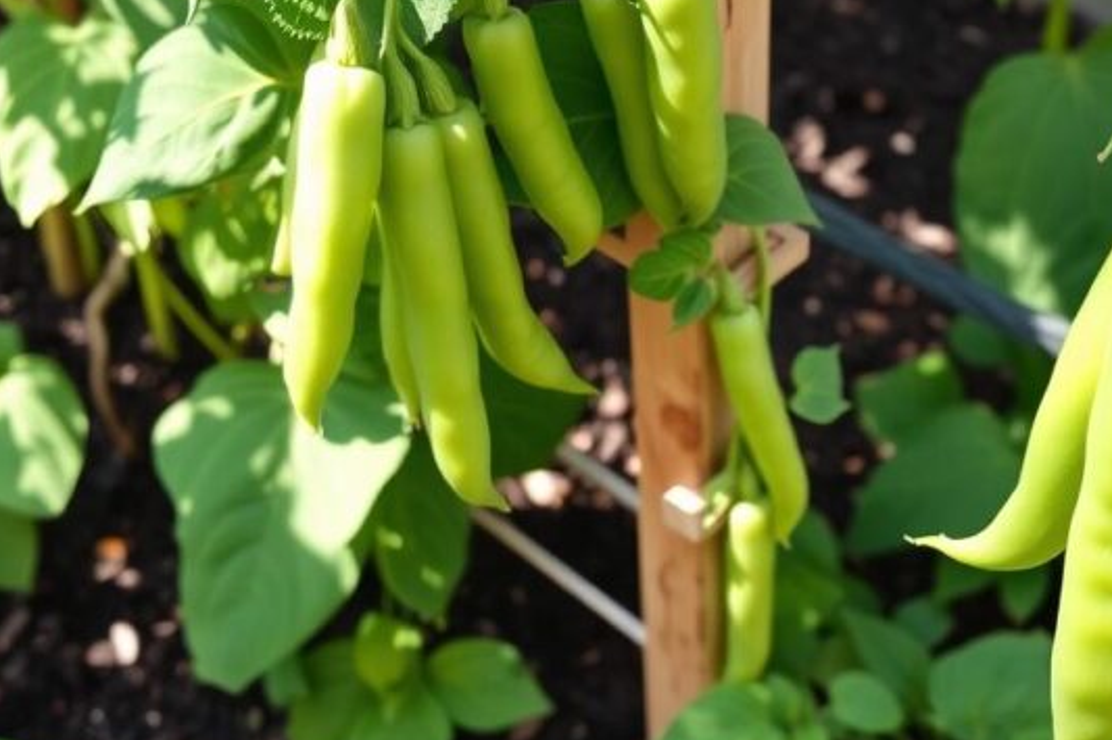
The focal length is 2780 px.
Which is more close to camera, the broad green leaf at (x=268, y=509) or the spot at (x=61, y=636)?
broad green leaf at (x=268, y=509)
Quick one: depth of the spot at (x=284, y=720), in inches? Digits only.
37.4
Judging from the image, how far is the spot at (x=67, y=572) from the broad green leaf at (x=268, y=509), in inches? Digits only.
7.3
The spot at (x=94, y=518) to the spot at (x=61, y=636), how far, in inches? Digits only.
1.9
For this image, determine the depth of the spot at (x=67, y=572). Measure in inches. Digits only.
38.6
Quick one: depth of the spot at (x=94, y=518), in inches? Digits only.
39.2
